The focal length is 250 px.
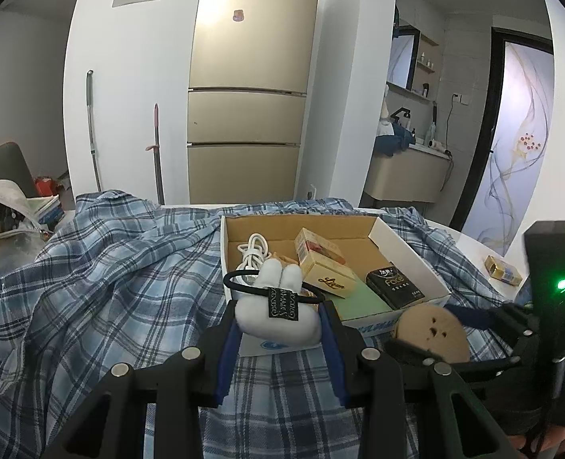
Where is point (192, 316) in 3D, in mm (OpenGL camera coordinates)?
(-82, -78, -201)

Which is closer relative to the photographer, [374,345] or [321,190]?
[374,345]

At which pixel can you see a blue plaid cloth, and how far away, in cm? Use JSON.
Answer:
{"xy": [100, 277], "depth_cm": 21.4}

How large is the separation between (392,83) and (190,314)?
197.9 centimetres

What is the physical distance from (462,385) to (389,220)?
38.6 cm

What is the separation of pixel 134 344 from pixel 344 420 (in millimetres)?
189

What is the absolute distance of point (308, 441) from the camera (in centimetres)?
12.6

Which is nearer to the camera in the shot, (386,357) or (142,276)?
(386,357)

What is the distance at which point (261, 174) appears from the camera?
3.747 ft

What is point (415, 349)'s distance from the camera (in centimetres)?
13.8

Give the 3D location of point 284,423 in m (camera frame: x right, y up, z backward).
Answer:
(0.002, -0.141, -0.138)

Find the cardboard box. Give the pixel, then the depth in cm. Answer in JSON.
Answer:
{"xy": [400, 251], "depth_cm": 31.6}

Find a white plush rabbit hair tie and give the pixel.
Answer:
(276, 314)

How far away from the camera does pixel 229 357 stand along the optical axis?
7.9cm

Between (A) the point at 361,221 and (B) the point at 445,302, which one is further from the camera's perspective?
(A) the point at 361,221

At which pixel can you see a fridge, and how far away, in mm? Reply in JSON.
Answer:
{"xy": [249, 93], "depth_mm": 930}

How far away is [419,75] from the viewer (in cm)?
153.8

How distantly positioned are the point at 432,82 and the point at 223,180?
6.545 ft

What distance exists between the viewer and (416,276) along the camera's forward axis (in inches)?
11.12

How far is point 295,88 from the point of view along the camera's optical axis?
969mm

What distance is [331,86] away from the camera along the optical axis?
4.122 feet
